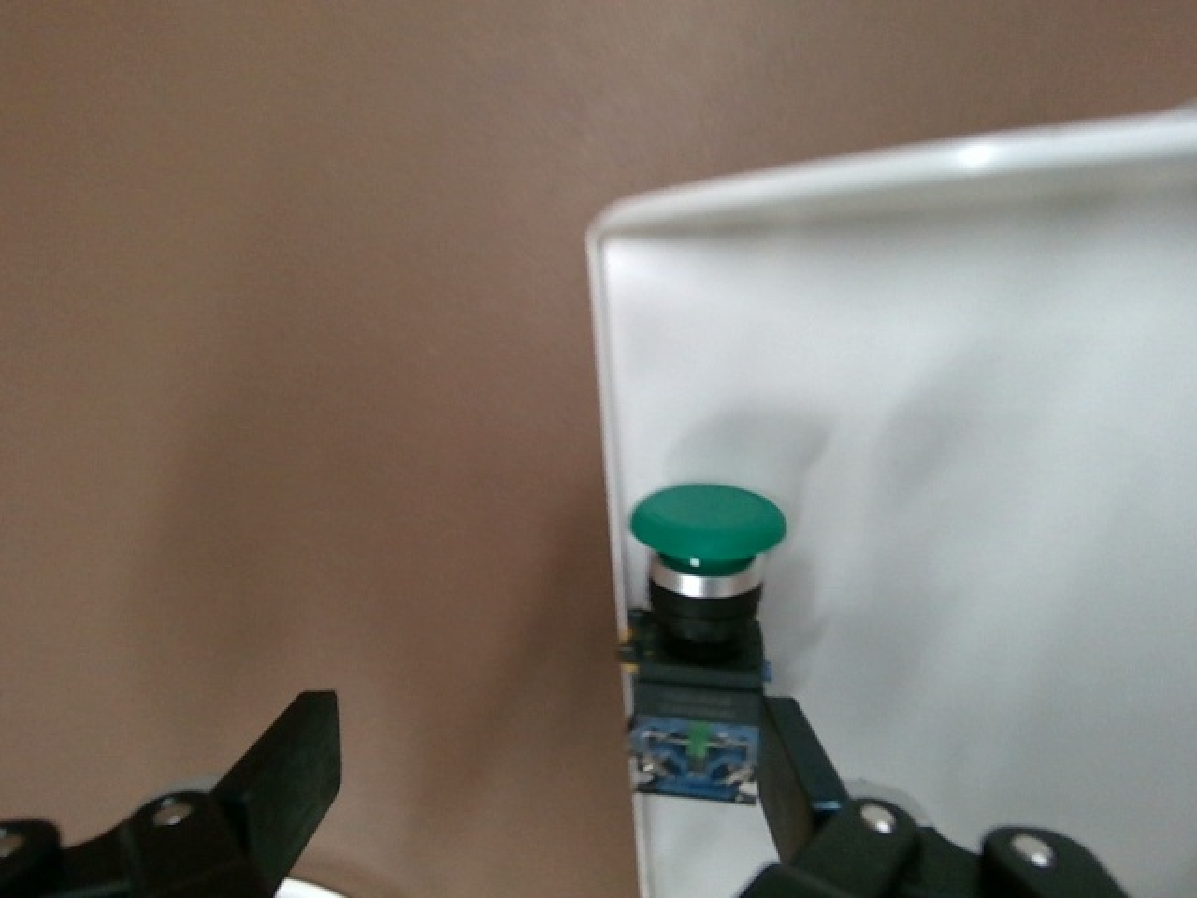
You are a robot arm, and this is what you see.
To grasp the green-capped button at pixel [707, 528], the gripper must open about 3.5 centimetres.
